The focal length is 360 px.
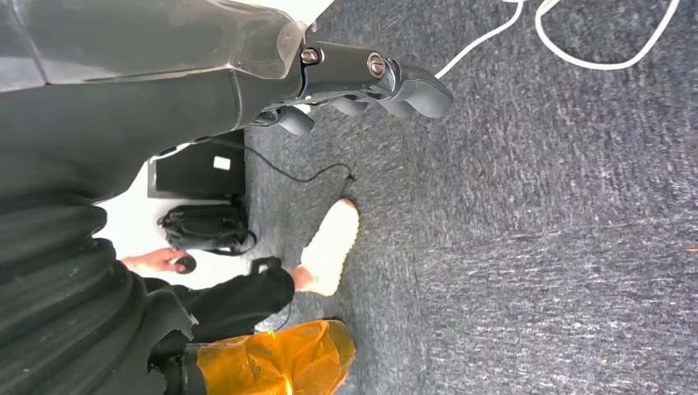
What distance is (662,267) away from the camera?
447 mm

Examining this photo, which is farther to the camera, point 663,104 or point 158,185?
point 158,185

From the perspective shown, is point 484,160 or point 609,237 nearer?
point 609,237

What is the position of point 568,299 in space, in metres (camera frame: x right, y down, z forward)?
(0.326, 0.148, 0.527)

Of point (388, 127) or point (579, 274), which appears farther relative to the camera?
point (388, 127)

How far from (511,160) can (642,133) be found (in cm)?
17.6

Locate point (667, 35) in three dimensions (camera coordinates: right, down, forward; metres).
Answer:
(0.402, -0.210, 0.447)

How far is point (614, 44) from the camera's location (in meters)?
0.489

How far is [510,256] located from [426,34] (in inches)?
18.72

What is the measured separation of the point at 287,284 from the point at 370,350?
11.11 inches

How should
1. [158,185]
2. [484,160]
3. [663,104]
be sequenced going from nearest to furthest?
[663,104] < [484,160] < [158,185]

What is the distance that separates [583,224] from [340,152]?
0.582 meters

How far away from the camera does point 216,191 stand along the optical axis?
134.2 centimetres

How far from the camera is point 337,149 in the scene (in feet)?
3.093

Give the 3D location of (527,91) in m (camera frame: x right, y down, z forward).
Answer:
(0.288, -0.178, 0.575)

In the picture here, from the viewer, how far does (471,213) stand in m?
0.649

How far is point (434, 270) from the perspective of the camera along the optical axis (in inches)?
28.04

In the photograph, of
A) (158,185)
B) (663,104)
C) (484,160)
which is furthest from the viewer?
(158,185)

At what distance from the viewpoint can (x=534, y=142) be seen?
56.7cm

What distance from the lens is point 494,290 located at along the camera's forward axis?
616mm

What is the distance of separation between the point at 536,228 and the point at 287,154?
0.786 metres

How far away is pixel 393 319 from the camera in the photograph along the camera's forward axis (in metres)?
0.794

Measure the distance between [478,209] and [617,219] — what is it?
0.685 ft
